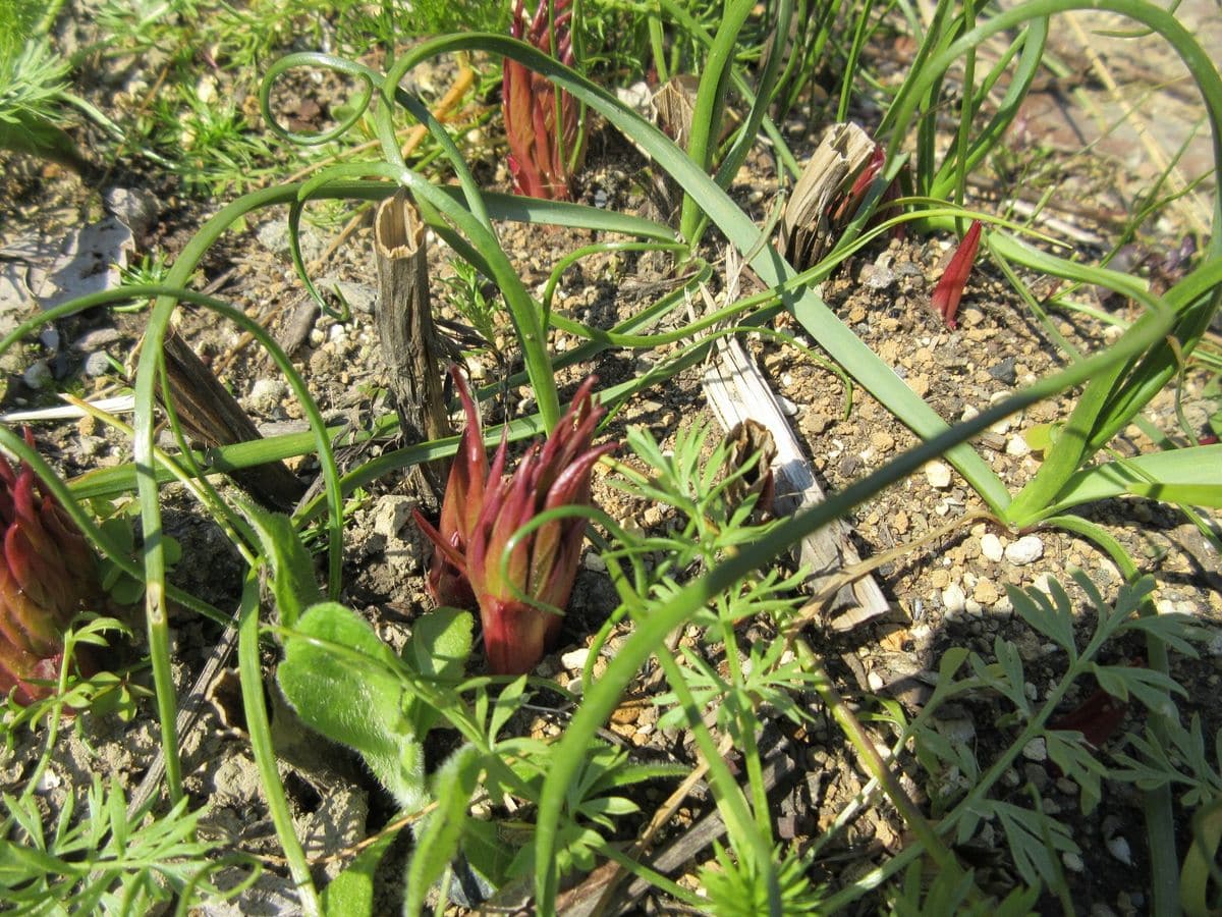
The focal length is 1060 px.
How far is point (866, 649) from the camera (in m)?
0.273
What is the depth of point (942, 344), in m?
0.331
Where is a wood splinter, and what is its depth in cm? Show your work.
Location: (410, 332)
Endpoints: (393, 196), (430, 503)
Apparent span = √((430 − 393)² + (503 − 196)²) = 309 px
Actual span ≈ 7.3 cm
Depth = focal length × actual span / apparent span = 1060 × 7.3 / 309 = 25.0 cm
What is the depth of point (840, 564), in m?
0.271
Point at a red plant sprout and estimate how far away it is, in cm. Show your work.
Location: (501, 518)
Endpoints: (491, 668), (589, 378)
Apparent span = √((589 − 491)² + (668 − 378)²) = 306 px
Actual span ≈ 7.0 cm
Depth = focal length × actual span / apparent span = 1060 × 7.0 / 306 = 24.2 cm
